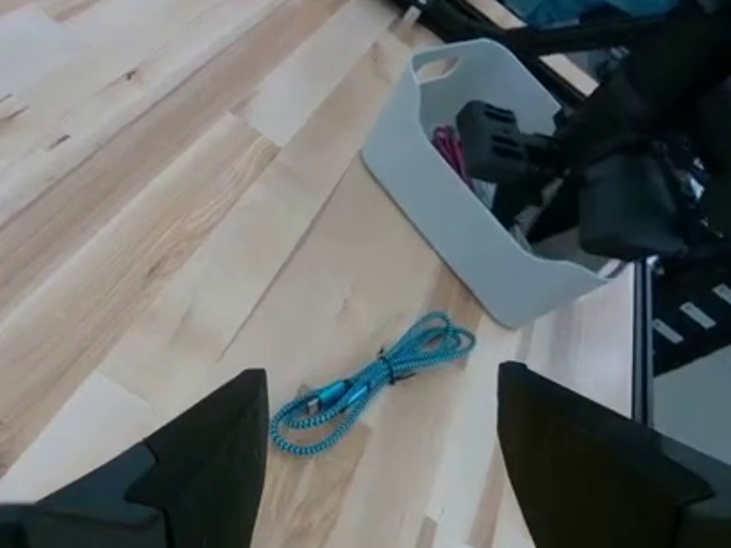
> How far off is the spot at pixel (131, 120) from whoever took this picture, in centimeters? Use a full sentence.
Along the camera's viewing axis, the spot at pixel (131, 120) is 33.1 centimeters out.
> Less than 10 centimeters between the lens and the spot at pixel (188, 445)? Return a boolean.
True
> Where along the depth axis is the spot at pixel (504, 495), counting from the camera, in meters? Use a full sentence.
The spot at pixel (504, 495) is at a depth of 0.316 meters.
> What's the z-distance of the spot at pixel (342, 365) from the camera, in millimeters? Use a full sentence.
The distance between the lens and the spot at pixel (342, 365) is 311 millimeters.
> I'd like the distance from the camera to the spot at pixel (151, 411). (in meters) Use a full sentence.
The depth of the spot at pixel (151, 411) is 0.247 meters.
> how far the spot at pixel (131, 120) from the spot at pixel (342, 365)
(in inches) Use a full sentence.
The spot at pixel (131, 120) and the spot at pixel (342, 365) are 7.4 inches apart.
